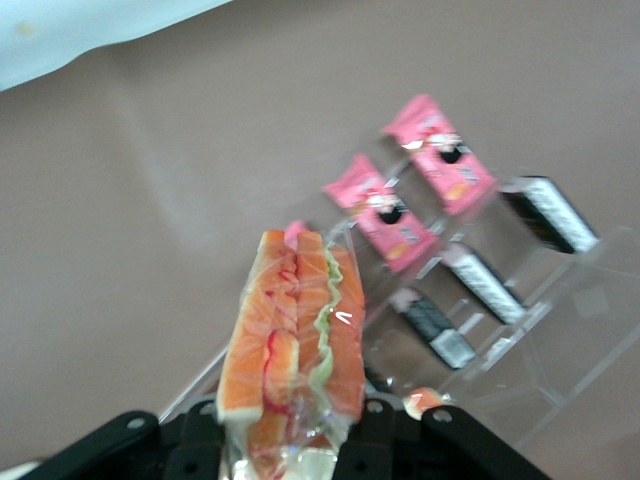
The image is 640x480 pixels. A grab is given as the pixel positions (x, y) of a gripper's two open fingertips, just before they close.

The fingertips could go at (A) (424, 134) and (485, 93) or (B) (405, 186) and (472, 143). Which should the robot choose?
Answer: B

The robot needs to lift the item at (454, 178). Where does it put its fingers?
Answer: [[409, 185], [465, 140]]

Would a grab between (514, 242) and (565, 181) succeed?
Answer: Yes

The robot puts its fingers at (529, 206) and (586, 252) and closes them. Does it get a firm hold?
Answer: No

